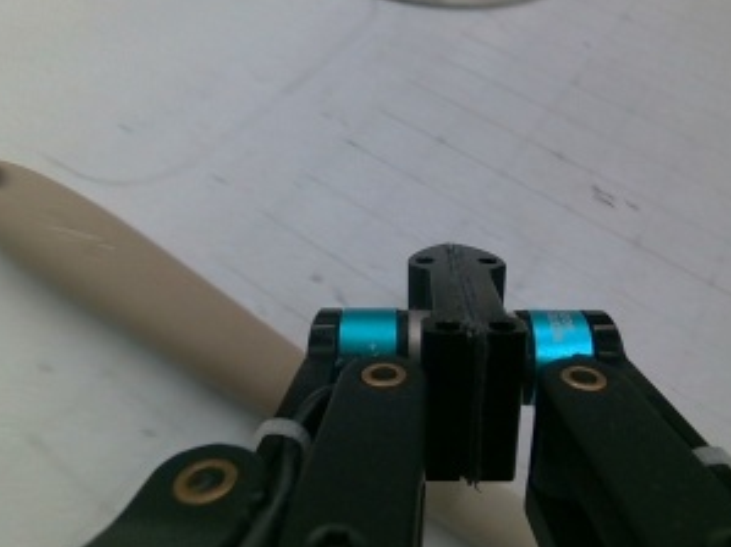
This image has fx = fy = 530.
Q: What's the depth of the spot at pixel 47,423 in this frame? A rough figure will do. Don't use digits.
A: Thirteen centimetres
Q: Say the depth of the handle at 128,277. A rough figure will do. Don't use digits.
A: Fourteen centimetres
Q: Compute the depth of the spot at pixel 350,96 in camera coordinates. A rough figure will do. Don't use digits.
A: Nineteen centimetres
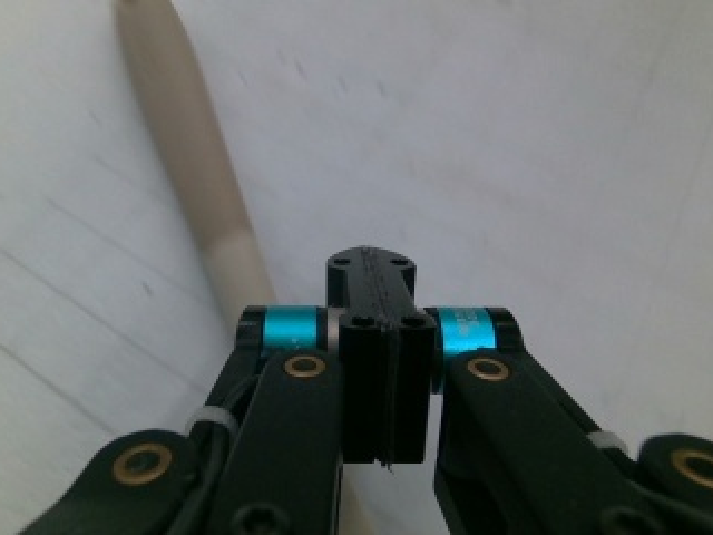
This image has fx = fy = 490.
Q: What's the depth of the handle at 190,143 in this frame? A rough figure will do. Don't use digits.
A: Fifteen centimetres
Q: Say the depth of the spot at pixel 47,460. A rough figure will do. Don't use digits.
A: Eleven centimetres
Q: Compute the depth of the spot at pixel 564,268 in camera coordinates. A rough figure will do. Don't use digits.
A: Fifteen centimetres
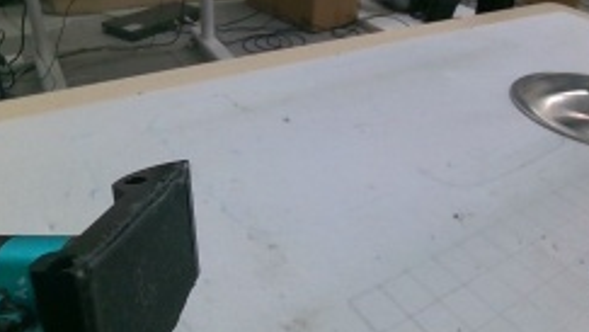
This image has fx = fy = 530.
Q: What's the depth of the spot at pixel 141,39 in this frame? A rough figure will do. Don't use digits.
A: Two hundred twenty-three centimetres
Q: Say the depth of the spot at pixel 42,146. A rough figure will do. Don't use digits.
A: Thirty-six centimetres
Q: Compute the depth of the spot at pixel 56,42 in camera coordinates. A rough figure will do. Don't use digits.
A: Two hundred fourteen centimetres
